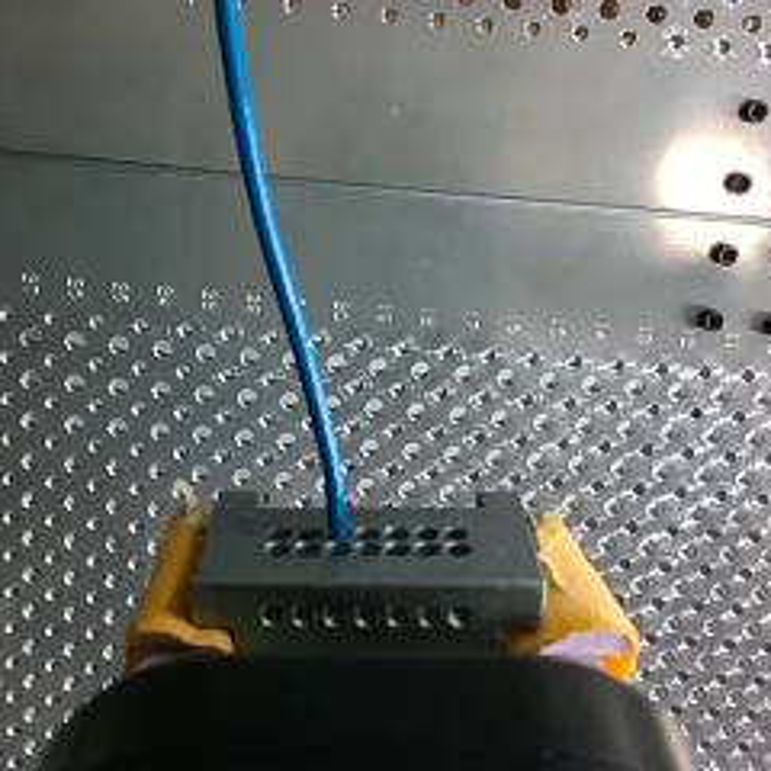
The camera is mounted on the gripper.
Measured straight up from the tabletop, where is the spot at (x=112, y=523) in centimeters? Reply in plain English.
Measured up from the tabletop, the spot at (x=112, y=523) is at 0.0 cm.
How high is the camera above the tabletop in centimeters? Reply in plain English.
The lens's height over the tabletop is 43.2 cm.
